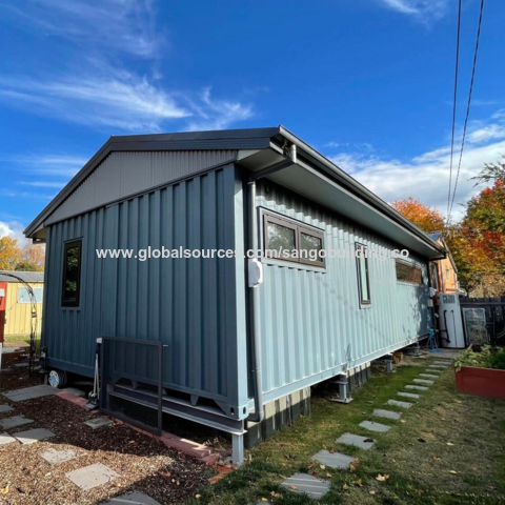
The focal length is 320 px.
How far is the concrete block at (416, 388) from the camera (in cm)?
522.7
